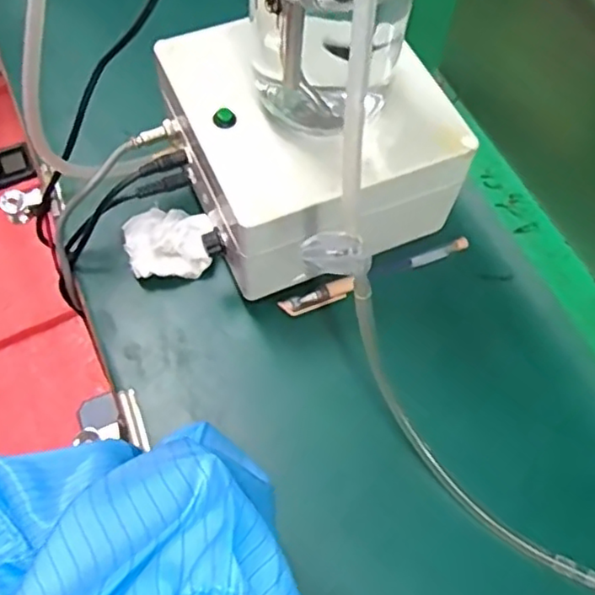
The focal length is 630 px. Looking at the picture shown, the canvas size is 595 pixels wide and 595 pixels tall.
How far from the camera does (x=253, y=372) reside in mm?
422

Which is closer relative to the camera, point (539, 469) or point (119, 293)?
point (539, 469)

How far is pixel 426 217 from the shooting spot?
43.9 centimetres

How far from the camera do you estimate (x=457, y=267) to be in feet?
1.52

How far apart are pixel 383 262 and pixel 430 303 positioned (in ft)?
0.15

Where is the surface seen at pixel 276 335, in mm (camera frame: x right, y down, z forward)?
(-15, 26, 434)

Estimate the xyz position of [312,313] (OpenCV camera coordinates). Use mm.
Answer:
(10, 11, 441)

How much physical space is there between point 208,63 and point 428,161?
154mm

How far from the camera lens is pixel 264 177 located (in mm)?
371

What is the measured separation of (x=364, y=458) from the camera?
0.41 m

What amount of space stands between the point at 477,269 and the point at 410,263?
50mm

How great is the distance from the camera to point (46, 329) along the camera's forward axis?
2.278 feet

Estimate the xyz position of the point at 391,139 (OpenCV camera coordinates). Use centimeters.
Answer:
(5.8, -9.7, 38.6)

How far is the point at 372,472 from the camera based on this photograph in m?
0.40

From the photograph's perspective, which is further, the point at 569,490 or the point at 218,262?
the point at 218,262

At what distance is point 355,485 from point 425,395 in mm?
74

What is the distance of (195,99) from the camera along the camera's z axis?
389 mm

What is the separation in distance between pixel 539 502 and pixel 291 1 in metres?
0.32

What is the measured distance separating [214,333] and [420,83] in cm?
21.3

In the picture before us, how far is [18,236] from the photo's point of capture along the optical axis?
728 millimetres

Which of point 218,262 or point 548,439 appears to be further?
point 218,262
